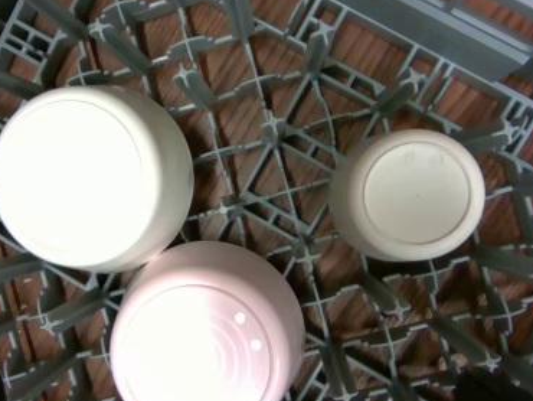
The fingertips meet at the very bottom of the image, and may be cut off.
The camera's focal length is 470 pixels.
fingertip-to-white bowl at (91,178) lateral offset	Left 7.4 centimetres.
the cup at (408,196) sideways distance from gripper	Right 7.8 centimetres.
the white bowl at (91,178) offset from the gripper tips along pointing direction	16.4 centimetres.
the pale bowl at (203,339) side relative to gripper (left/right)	Left.
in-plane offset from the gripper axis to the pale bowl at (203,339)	Left 1.3 centimetres / down 8.7 centimetres.
